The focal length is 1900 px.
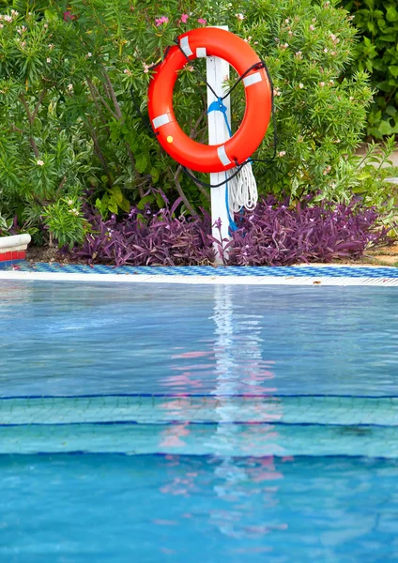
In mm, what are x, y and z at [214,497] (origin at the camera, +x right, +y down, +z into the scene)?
(46, 638, 5610)

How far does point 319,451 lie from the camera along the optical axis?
6219 mm

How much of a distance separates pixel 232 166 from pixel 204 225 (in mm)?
834

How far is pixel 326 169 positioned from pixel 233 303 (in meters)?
4.52

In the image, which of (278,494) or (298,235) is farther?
(298,235)

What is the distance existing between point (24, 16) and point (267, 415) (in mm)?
8014

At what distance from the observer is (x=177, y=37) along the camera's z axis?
13717 mm

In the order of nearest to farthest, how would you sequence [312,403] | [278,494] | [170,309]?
[278,494]
[312,403]
[170,309]

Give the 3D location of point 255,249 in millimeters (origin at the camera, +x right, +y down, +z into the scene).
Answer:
(412, -235, 13811)

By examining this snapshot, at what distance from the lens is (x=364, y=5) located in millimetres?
24095

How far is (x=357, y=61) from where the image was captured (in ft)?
77.4

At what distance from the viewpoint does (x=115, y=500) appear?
18.5 ft

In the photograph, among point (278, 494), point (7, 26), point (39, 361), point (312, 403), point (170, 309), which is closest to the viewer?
point (278, 494)

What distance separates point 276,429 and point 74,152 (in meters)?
9.04

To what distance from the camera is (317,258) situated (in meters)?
13.9

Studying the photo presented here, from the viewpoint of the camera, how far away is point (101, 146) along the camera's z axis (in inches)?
613

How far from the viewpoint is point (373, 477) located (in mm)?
5872

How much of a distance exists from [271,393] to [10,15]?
7463 millimetres

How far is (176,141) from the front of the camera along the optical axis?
13.9 m

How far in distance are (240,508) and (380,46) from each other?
18.8 meters

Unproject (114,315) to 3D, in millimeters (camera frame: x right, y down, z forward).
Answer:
(-456, 186, 10325)

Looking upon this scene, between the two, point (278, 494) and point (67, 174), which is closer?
point (278, 494)

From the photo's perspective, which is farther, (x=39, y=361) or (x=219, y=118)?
(x=219, y=118)
